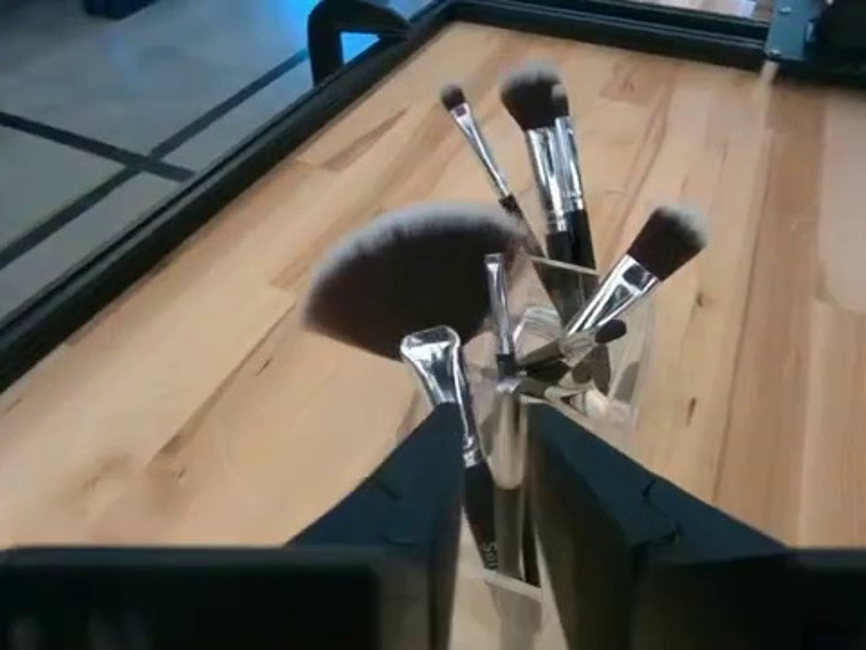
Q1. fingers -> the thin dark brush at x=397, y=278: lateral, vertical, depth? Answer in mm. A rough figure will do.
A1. 24 mm to the left, 10 mm up, 75 mm forward

